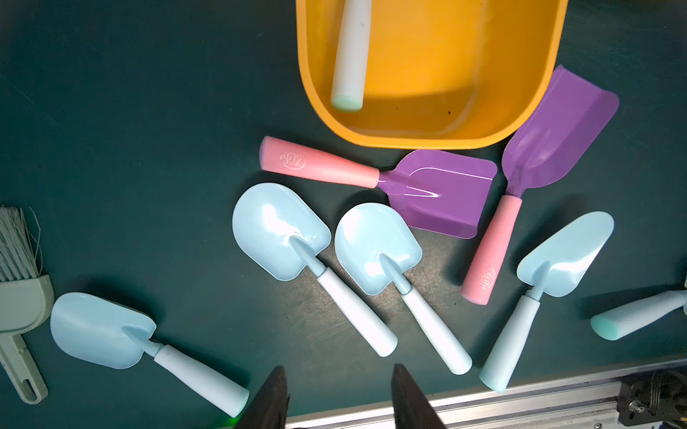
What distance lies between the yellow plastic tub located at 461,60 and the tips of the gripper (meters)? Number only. 0.240
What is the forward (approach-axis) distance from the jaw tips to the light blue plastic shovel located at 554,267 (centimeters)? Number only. 14.8
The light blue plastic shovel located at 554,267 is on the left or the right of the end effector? right
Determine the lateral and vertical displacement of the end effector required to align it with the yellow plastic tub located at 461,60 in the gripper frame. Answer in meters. right 0.105 and up 0.114
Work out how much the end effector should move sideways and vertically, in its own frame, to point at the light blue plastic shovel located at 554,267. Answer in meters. right 0.231 and down 0.066
